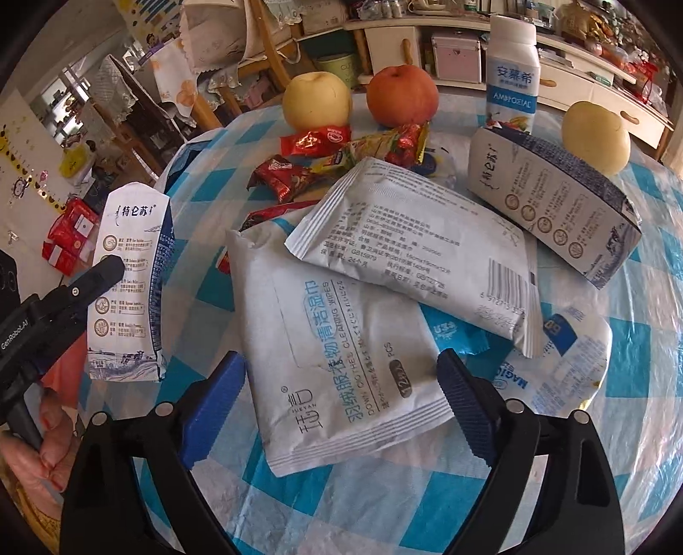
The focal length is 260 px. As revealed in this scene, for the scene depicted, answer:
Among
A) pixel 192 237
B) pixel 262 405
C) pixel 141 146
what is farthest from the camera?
pixel 141 146

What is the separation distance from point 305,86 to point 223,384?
27.3cm

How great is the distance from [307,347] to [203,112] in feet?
4.826

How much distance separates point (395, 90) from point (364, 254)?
19.4 centimetres

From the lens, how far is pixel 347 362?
10.9 cm

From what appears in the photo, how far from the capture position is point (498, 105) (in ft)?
0.513

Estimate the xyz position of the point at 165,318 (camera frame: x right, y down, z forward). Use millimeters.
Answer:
(-173, 35, 213)

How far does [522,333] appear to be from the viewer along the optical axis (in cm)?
10.4

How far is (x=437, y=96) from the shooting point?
0.678 feet

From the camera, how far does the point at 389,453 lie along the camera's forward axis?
12.3cm

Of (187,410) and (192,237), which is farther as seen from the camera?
(192,237)

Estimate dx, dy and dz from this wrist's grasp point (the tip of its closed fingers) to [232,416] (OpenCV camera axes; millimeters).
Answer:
(-79, 57, 26)

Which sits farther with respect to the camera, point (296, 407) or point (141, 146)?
point (141, 146)

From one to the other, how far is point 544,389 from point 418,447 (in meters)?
0.076

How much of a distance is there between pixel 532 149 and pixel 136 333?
281 millimetres

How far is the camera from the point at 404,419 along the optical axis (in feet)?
0.332

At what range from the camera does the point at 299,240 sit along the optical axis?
0.383 feet

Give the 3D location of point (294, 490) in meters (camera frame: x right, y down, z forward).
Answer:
(-0.030, 0.128, 0.123)

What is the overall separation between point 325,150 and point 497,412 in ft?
0.833

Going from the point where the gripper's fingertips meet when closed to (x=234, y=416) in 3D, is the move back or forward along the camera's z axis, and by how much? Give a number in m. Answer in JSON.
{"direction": "forward", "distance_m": 0.026}

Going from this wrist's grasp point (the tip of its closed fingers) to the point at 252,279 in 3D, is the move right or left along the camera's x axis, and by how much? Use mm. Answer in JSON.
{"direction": "left", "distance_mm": 42}

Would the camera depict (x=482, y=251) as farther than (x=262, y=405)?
Yes

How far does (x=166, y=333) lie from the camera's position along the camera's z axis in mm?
205

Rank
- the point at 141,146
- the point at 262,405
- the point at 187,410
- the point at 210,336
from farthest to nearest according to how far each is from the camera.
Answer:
the point at 141,146 → the point at 210,336 → the point at 262,405 → the point at 187,410

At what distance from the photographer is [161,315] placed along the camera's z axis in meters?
0.216

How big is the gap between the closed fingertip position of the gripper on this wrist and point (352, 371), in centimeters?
2.2

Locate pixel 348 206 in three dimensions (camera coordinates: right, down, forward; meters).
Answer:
(0.003, -0.038, 0.126)
